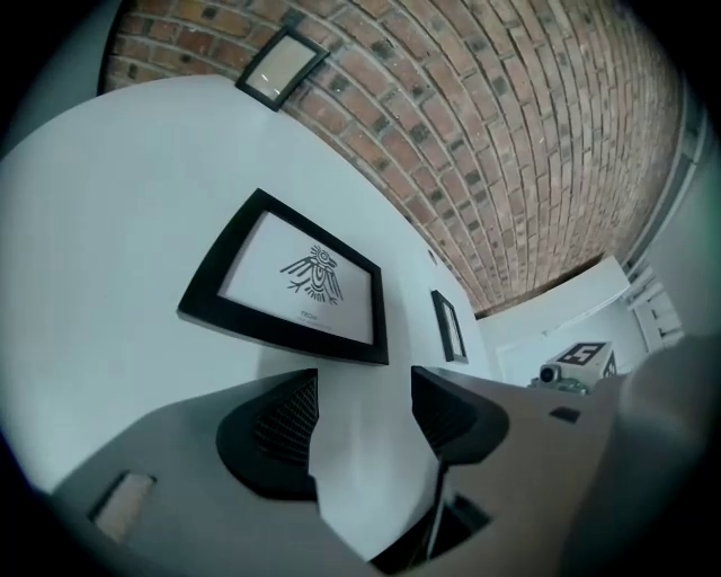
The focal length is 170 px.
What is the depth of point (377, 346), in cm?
14.9
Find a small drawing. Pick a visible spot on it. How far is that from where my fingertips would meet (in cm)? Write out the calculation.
Where the fingertips would meet: at (375, 365), depth ≈ 11.0 cm
Small drawing: at (317, 267), depth ≈ 13.8 cm
Ahead = object depth − fingertip depth = 13.8 − 11.0 = 2.8 cm
Right of the fingertips ≈ -4.6 cm
Down from the fingertips ≈ -6.9 cm
Total distance = √(ahead² + right² + down²) = √(2.8² + (-4.6)² + (-6.9)²) = 8.8 cm
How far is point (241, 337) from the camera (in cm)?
8.4
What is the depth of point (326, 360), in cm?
11.9
